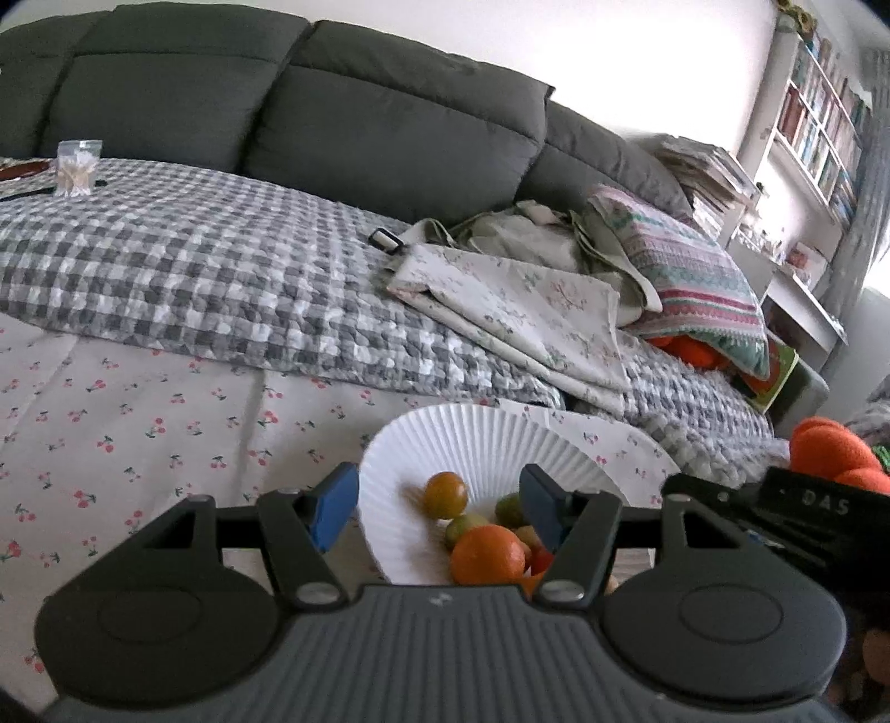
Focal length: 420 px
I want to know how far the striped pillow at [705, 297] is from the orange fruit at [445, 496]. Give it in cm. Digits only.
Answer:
58.2
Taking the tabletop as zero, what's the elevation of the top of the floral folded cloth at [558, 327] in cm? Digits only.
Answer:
7.4
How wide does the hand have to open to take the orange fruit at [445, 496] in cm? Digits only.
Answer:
2.9
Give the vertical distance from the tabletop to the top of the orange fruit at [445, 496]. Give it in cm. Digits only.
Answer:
2.7
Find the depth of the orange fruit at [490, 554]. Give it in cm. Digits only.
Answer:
21.1
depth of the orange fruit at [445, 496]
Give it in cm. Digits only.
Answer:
26.3
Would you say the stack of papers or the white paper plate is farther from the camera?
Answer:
stack of papers
